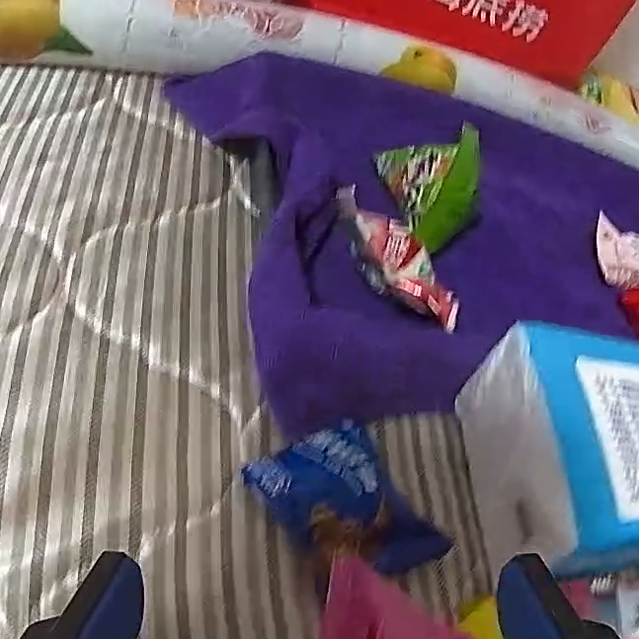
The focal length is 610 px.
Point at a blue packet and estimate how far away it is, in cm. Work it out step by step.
Pixel: (331, 489)
Edges: (295, 443), (396, 576)
Span in pixels = √((396 - 295)² + (576 - 443)²) = 167 px
Actual span ≈ 5.8 cm
Distance = focal length × actual span / span in pixels = 610 × 5.8 / 167 = 21.2 cm
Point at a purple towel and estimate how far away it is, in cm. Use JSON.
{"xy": [360, 331], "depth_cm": 21.5}
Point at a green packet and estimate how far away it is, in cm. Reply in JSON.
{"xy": [430, 178], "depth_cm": 28.0}
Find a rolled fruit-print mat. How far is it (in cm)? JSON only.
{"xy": [232, 25], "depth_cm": 29.2}
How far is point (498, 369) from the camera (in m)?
0.23
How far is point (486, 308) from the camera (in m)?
0.30
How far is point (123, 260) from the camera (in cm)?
24.6
